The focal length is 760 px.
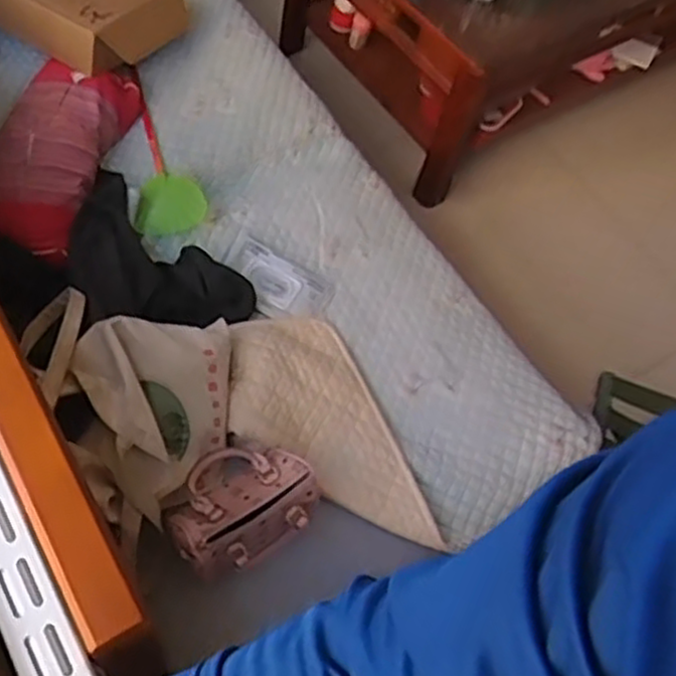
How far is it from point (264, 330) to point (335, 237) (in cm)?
25.2

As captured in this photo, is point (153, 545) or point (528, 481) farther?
point (528, 481)

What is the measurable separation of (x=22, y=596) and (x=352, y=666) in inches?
17.23

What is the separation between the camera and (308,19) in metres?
2.100

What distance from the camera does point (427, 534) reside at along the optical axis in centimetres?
112.6

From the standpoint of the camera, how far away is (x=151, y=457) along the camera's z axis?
0.960m

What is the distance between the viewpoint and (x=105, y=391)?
98.8 centimetres

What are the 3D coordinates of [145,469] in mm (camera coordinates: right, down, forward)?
(-246, 168, 950)

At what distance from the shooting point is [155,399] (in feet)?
3.322

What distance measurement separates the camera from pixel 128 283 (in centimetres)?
109.8

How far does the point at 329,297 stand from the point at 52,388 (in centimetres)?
50.2

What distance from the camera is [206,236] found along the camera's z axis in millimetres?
1302

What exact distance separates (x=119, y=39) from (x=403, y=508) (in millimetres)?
945

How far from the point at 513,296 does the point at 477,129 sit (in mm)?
552

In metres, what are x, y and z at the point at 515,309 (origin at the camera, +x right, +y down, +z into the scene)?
(0.474, -0.079, 2.204)

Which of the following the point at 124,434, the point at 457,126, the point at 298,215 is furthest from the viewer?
the point at 457,126

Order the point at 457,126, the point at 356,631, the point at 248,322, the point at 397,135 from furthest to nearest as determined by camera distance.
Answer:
the point at 397,135, the point at 457,126, the point at 248,322, the point at 356,631

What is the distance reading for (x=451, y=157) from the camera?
1.846m

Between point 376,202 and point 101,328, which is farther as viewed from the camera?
point 376,202

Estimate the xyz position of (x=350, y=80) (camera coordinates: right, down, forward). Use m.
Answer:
(0.026, -0.668, 2.011)

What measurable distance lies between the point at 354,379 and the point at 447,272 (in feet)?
1.015

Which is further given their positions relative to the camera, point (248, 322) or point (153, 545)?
point (248, 322)

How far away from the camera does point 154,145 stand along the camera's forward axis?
1379 millimetres
